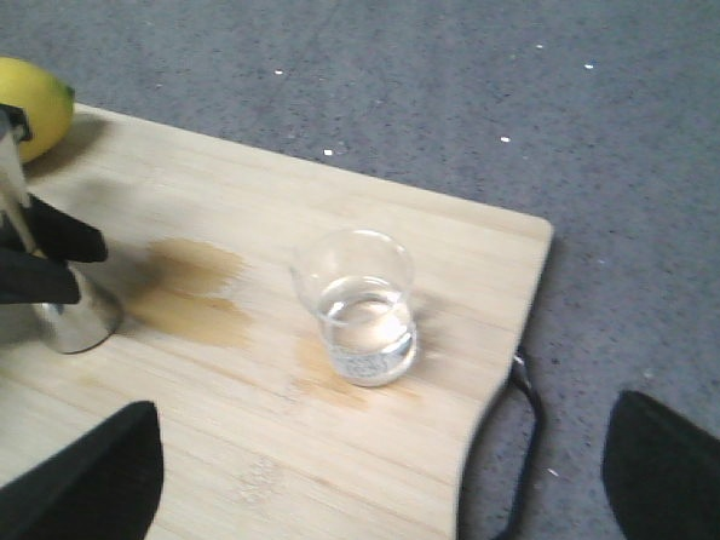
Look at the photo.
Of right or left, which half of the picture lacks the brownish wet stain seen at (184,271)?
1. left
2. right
2
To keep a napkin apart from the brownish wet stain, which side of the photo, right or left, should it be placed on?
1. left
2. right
2
